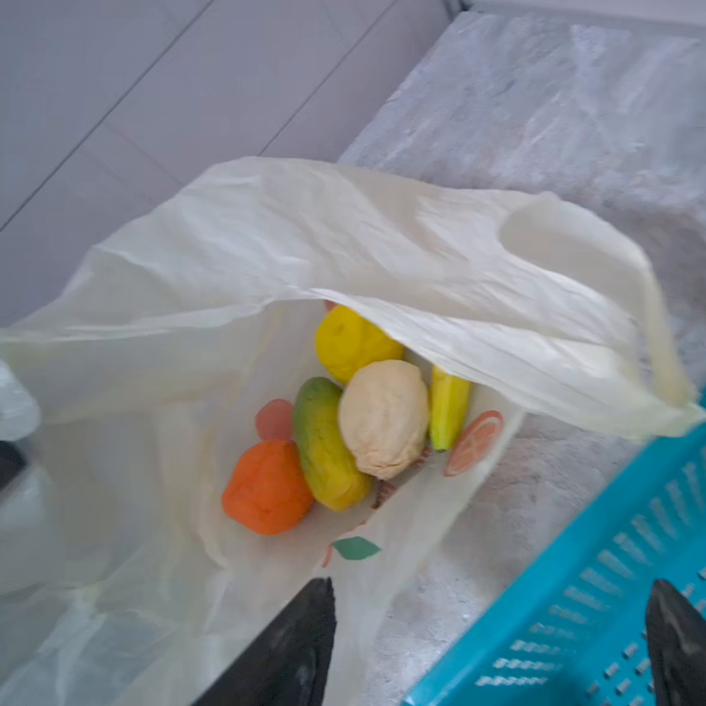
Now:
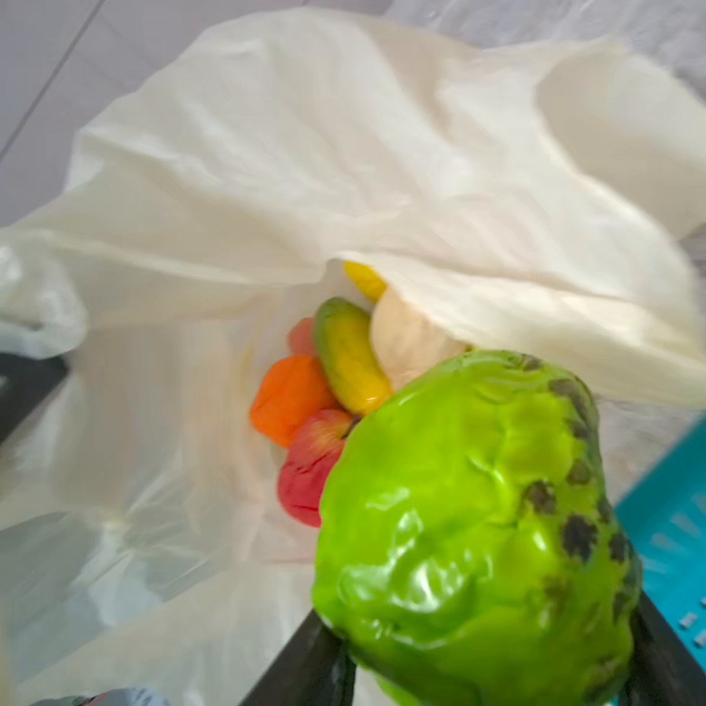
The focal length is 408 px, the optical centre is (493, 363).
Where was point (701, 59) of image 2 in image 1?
[624, 193]
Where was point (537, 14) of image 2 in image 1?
[496, 142]
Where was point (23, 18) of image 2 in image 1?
[38, 127]
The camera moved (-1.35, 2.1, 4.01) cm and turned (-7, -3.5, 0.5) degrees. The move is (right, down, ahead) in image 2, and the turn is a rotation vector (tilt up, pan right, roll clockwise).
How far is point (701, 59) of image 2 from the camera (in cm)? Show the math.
Match in image 1: (624, 193)
Lens distortion: small, but non-square pixels can throw off triangulation
Depth by eye ≈ 29.0 cm
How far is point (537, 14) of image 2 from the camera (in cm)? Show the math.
Match in image 1: (496, 142)
Lens distortion: small, but non-square pixels can throw off triangulation
Depth by eye ≈ 37.3 cm
